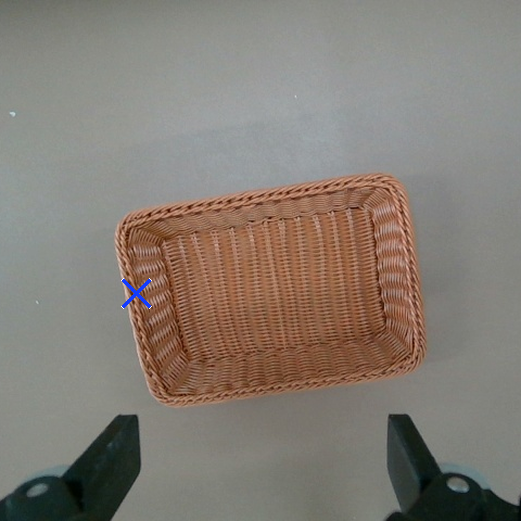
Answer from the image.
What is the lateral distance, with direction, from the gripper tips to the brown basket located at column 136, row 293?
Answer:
17.5 cm left
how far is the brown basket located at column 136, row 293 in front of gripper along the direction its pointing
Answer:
33.7 cm
